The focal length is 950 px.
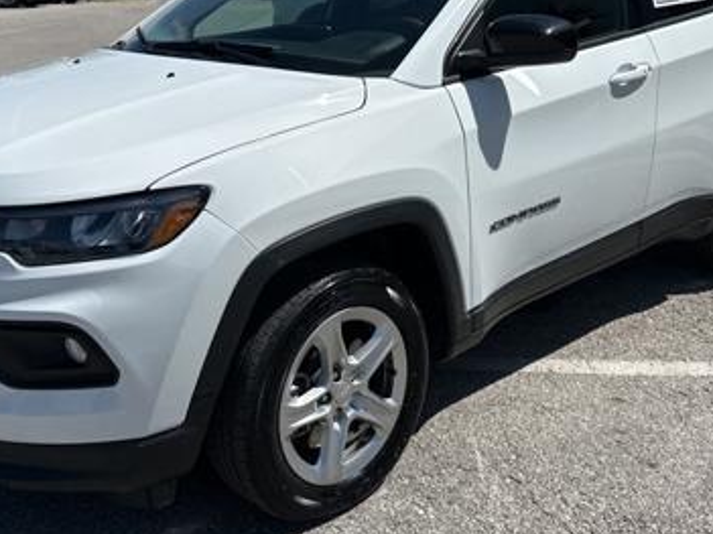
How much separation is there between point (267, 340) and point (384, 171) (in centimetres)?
58

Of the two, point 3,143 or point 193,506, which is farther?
point 193,506

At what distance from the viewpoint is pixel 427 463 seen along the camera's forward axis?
3.18 meters

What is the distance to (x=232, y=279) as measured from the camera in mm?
2349

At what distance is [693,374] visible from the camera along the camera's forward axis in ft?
12.5

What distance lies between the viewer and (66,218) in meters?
2.23

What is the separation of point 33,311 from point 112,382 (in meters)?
0.26

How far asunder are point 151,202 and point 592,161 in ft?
5.86

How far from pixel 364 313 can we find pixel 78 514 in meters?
1.07

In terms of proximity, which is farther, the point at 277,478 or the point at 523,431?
the point at 523,431

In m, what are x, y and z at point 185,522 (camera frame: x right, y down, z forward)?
(-0.51, 0.76, 2.87)

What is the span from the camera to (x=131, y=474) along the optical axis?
239cm

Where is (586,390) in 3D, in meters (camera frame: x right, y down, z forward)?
(0.86, 0.46, 3.67)

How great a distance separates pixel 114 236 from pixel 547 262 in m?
1.69

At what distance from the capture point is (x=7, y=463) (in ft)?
7.79

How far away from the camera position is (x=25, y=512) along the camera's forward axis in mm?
2898

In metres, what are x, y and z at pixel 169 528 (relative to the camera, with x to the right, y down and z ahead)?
(-0.55, 0.77, 2.84)

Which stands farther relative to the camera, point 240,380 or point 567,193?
point 567,193

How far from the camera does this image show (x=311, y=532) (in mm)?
2837

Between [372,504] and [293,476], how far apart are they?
0.39 m

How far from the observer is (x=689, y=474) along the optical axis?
314 cm
